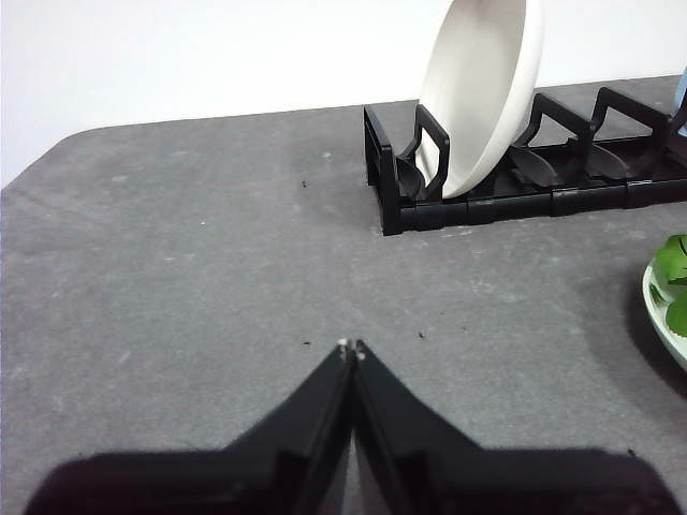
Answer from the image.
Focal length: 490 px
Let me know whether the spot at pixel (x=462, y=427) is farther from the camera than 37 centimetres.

no

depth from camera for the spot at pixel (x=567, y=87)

75.5 centimetres

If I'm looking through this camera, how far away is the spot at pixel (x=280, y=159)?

56.5 centimetres

